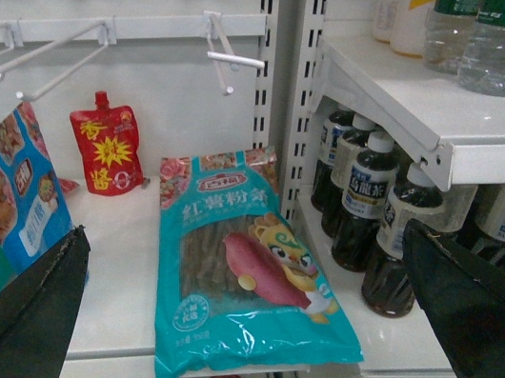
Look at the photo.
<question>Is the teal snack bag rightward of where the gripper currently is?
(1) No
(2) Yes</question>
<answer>(2)</answer>
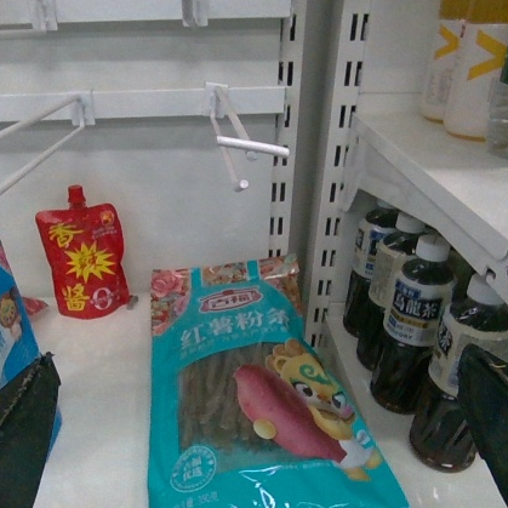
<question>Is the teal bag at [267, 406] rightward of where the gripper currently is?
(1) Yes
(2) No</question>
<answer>(1)</answer>
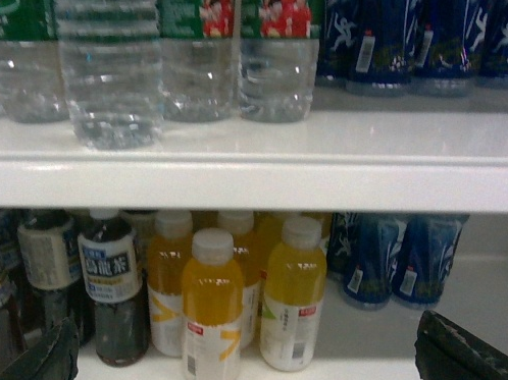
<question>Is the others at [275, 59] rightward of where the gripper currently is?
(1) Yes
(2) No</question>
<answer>(1)</answer>
